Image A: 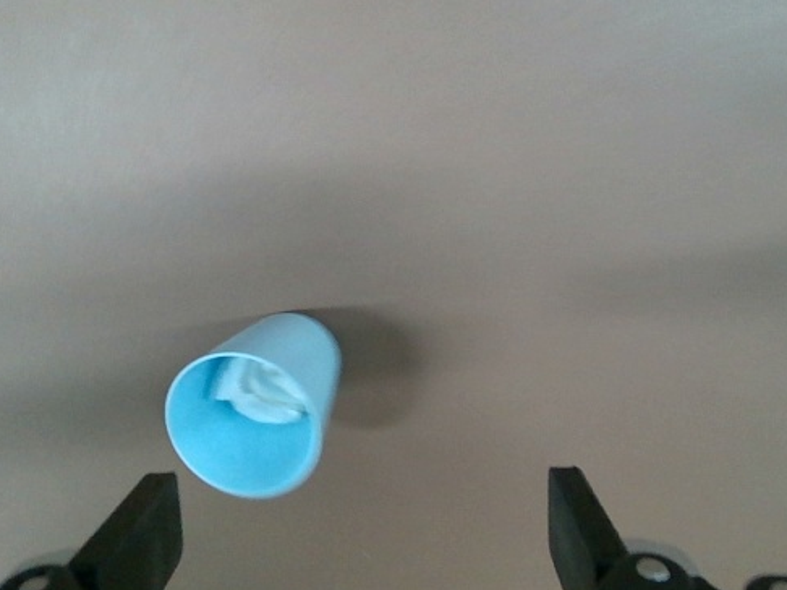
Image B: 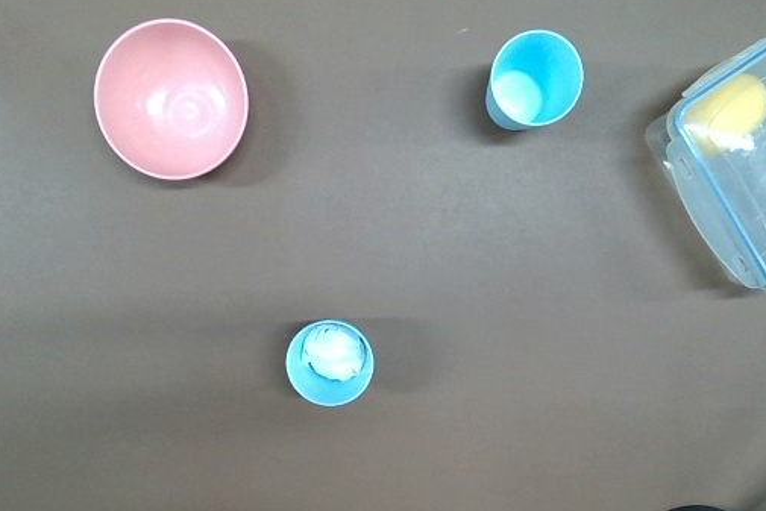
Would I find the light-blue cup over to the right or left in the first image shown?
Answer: left
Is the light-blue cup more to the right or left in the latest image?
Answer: right
